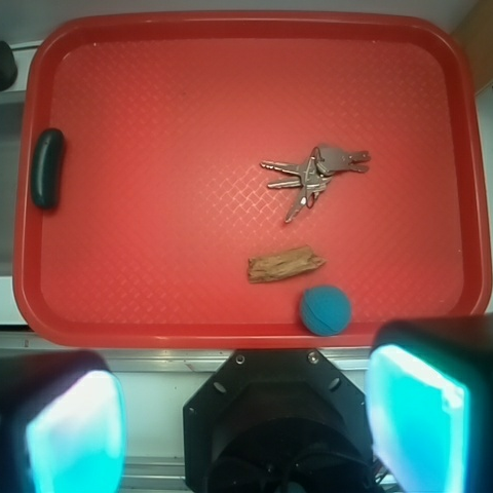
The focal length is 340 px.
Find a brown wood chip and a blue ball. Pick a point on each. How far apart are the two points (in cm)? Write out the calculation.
Brown wood chip: at (286, 265), depth ≈ 28.8 cm
Blue ball: at (327, 310), depth ≈ 26.1 cm
Offset in the image plane ≈ 4.4 cm
Depth offset = 28.8 - 26.1 = 2.7 cm
Distance = sqrt(offset in the image plane^2 + depth offset^2) = sqrt(4.4^2 + 2.7^2) = 5.2 cm
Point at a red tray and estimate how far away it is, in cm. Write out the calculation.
Pixel: (141, 63)
Edges: (19, 180), (483, 180)
Size in the image = 483 - 19 = 464 px
Physical size ≈ 40.6 cm
Distance = focal length * physical size / size in the image = 340 * 40.6 / 464 = 29.8 cm
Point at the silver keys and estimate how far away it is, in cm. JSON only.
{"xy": [312, 172], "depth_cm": 29.9}
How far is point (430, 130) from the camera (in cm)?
30.8
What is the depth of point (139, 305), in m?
0.287
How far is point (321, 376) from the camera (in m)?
0.255
